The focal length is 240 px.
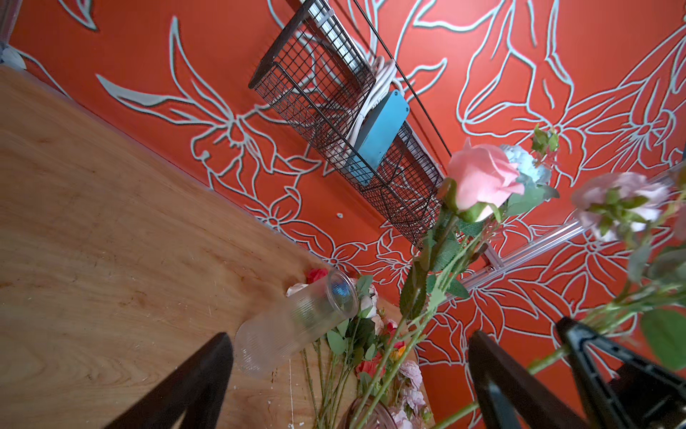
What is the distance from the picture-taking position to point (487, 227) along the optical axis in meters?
0.202

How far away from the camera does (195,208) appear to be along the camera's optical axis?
46.7cm

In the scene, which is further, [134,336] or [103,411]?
[134,336]

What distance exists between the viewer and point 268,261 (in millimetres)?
540

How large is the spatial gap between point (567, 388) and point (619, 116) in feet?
2.125

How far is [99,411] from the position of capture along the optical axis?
0.248m

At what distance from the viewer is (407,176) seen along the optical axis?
1.940ft

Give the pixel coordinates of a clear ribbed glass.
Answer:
[293,323]

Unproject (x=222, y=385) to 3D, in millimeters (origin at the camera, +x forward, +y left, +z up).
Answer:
(91, 48, -63)

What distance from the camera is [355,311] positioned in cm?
34.2

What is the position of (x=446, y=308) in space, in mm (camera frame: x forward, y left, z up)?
(936, -382, -370)

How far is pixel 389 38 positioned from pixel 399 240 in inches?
19.75

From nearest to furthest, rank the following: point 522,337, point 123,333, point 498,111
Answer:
point 123,333
point 498,111
point 522,337

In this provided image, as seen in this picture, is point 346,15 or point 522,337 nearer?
point 346,15

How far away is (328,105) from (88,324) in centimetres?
44.6

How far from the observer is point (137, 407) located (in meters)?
0.062

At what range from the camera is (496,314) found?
2.681 feet

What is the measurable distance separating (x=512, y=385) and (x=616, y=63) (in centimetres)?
72.3
